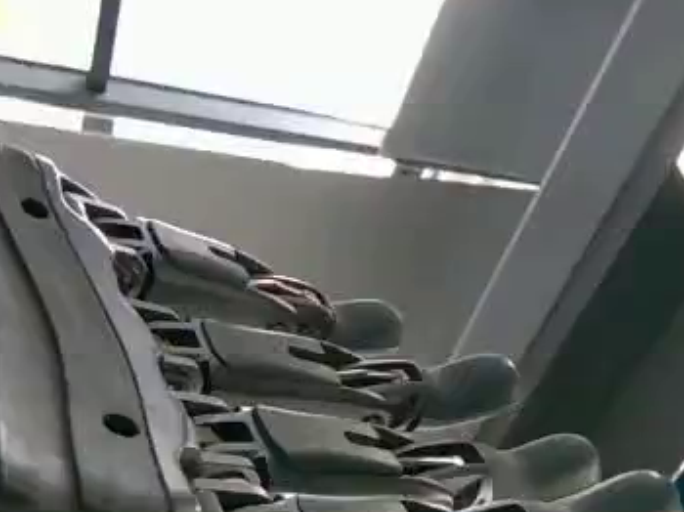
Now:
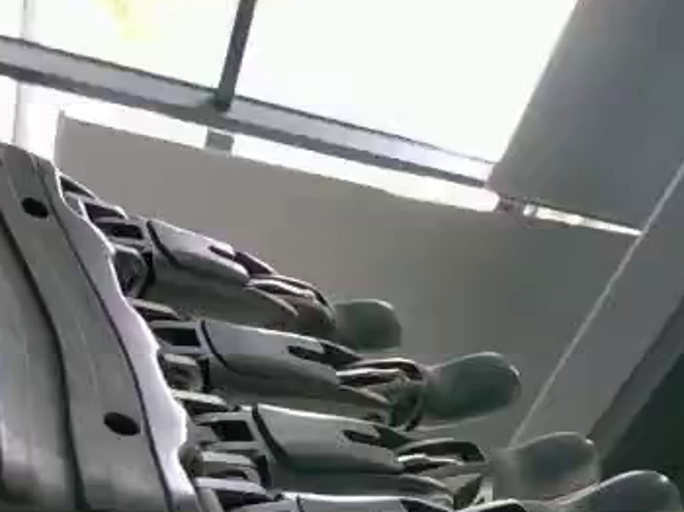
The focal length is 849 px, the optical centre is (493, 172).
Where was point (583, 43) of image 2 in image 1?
[468, 4]
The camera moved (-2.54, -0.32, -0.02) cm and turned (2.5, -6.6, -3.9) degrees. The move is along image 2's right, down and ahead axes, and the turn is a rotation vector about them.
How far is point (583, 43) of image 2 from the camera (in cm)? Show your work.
Same point in image 1: (468, 4)
Lens distortion: small
Corrected for the turn = (468, 4) rotated by (-2.5, 6.6, 3.9) degrees = (576, 44)
Disparity in x = 576 - 583 = -7 px, too small to triangulate
Estimated depth ≈ 314.5 cm
